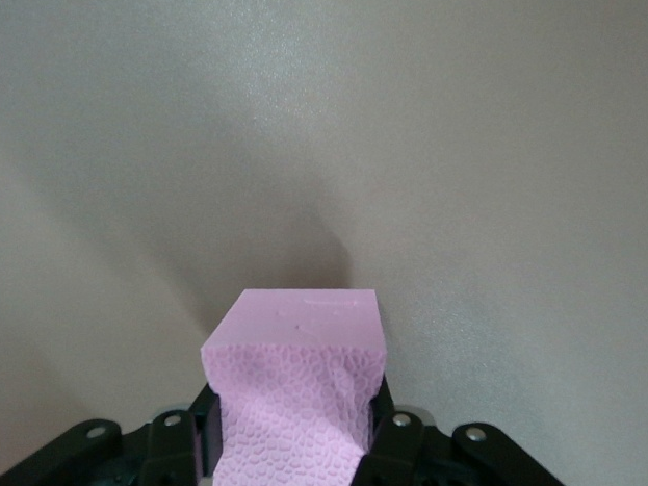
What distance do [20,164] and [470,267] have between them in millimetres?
236

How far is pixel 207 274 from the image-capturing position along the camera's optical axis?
0.690 ft

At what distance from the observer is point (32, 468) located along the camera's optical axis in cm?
9.3

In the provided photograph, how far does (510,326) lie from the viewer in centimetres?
21.1

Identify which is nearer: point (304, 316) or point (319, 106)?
point (304, 316)

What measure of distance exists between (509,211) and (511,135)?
3.7 cm

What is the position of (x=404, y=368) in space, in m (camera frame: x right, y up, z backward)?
(0.043, -0.068, -0.216)

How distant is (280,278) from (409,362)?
83 millimetres

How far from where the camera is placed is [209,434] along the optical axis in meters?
0.12

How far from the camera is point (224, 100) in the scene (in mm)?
198

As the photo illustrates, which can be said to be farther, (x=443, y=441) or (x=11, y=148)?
(x=11, y=148)

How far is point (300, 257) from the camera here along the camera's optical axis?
0.21 metres

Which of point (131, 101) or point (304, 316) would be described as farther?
point (131, 101)

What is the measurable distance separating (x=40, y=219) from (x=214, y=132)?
10.3 cm

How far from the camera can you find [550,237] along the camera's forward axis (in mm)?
204

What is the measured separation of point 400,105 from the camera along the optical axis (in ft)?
0.65

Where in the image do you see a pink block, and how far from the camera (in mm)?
[295, 368], 128 mm

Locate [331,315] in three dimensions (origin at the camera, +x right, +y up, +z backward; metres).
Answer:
(0.003, -0.027, -0.151)
